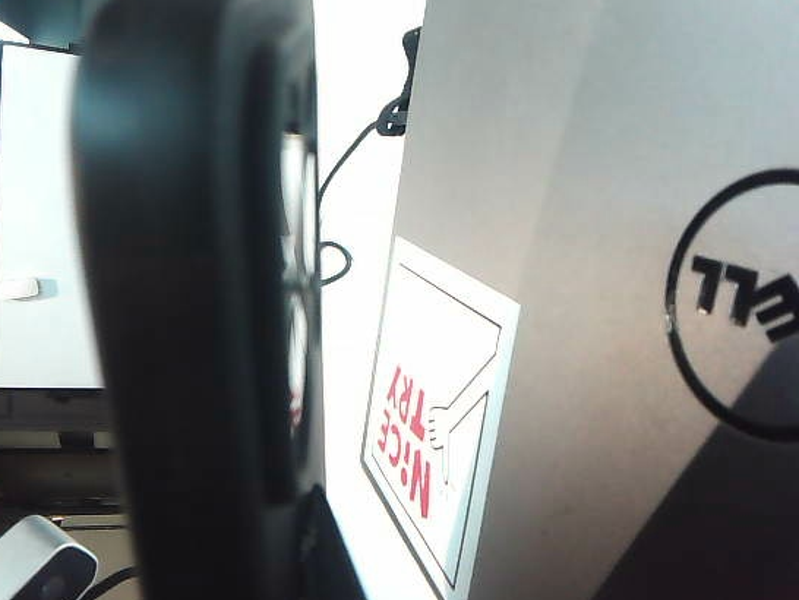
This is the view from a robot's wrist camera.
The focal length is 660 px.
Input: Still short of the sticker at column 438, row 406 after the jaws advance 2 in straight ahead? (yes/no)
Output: yes
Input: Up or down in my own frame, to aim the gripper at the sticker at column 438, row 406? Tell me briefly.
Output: You'd move down.
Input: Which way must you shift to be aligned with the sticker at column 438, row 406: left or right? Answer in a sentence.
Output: To bring the tool in line with the sticker at column 438, row 406, nudge it right.
